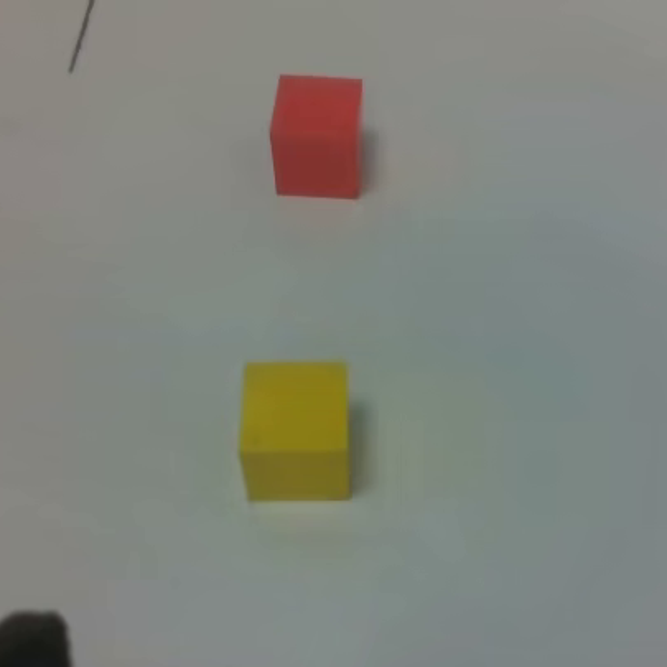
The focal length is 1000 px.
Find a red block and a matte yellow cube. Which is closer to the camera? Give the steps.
Red block: pixel (315, 132), depth ≈ 45.1 cm
Matte yellow cube: pixel (297, 402), depth ≈ 36.0 cm
Comparison: 36.0 < 45.1
Closer to the camera: matte yellow cube
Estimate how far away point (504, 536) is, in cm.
37.7
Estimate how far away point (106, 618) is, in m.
0.354
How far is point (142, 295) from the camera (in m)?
0.442
